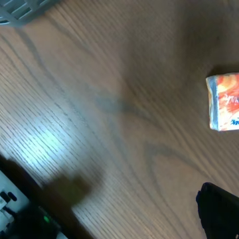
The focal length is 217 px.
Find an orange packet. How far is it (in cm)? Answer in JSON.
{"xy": [233, 100], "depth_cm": 27.0}
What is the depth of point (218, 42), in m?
0.297
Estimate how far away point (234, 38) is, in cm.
29.6
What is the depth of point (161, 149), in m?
0.312
